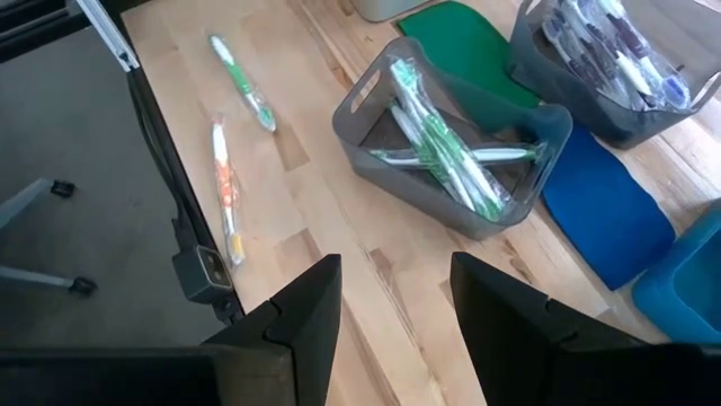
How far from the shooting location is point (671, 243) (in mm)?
367

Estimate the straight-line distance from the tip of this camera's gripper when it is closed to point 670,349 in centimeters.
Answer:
7.4

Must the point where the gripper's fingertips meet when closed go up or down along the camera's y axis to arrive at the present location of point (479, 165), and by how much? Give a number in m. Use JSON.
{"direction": "up", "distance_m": 0.055}

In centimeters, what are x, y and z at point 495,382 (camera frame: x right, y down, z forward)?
(2.8, 3.9, 7.9)

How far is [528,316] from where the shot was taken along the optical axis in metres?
0.067

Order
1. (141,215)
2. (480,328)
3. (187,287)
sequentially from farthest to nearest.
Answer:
(141,215) > (187,287) > (480,328)

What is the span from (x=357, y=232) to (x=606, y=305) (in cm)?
25.6

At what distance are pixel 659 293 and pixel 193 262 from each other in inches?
16.11

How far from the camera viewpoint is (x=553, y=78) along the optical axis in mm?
398

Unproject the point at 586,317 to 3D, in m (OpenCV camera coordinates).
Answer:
(0.041, 0.021, 0.067)

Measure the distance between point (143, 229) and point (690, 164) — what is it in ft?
4.751

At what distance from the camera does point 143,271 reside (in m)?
1.227

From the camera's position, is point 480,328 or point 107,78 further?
point 107,78

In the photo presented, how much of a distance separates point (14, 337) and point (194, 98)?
130.5 cm

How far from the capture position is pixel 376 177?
378 millimetres

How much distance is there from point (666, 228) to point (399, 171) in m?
0.286

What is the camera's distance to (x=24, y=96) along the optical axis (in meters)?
1.516

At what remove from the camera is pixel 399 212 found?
39.7 centimetres

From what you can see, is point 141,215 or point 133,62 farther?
point 141,215

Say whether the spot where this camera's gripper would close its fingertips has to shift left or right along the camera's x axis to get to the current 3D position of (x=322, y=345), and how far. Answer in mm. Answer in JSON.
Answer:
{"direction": "left", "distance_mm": 20}

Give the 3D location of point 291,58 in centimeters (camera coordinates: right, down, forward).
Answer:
(-10.0, -18.9, 47.8)

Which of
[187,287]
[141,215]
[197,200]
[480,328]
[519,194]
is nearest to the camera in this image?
[480,328]

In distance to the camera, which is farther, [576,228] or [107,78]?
[107,78]

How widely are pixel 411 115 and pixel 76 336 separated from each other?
1.362 metres

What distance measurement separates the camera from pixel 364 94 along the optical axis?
37.1cm

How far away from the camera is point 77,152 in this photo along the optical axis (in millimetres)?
1404

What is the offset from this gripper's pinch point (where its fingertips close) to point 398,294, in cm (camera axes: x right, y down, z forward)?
(2.1, 7.4, 25.8)
